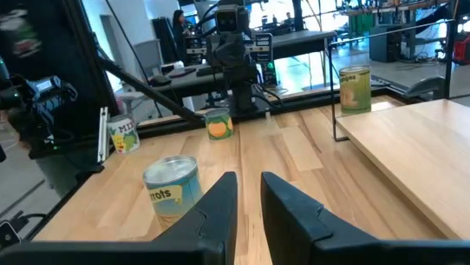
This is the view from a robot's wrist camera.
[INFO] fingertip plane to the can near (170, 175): 20.3 cm.
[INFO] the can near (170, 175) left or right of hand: Left.
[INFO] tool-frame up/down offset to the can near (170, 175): 11.0 cm down.
